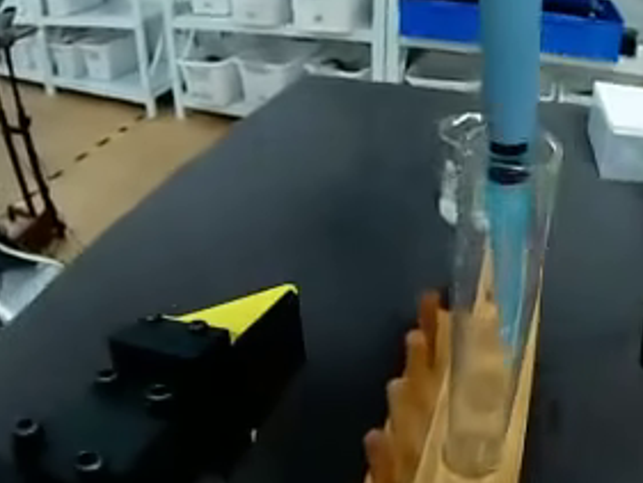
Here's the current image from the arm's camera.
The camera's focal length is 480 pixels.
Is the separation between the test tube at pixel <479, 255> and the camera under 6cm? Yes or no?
no
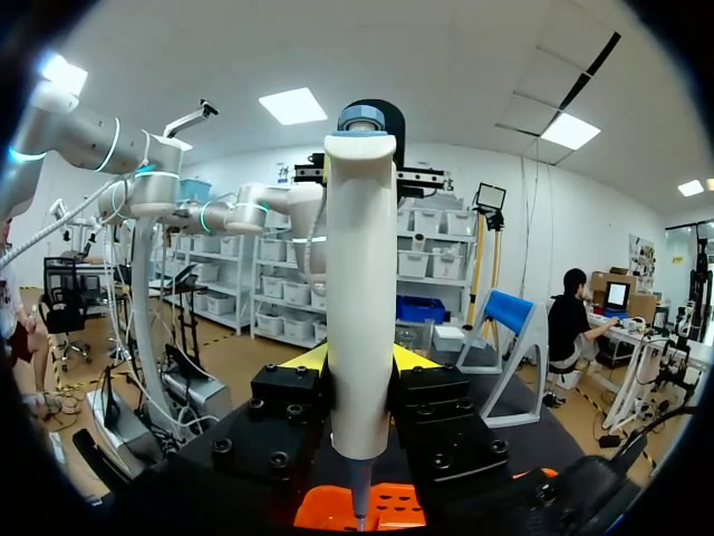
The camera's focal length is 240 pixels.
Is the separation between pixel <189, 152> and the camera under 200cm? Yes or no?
no
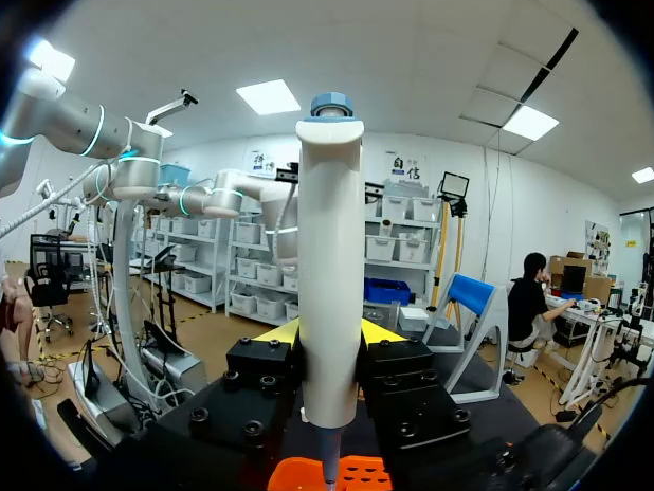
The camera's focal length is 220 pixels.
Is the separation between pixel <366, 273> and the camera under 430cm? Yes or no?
yes
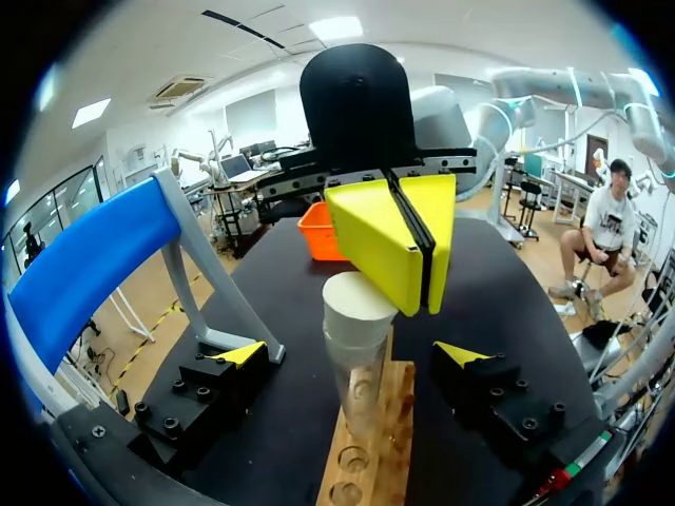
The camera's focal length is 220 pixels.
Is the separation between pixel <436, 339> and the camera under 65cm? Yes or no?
yes
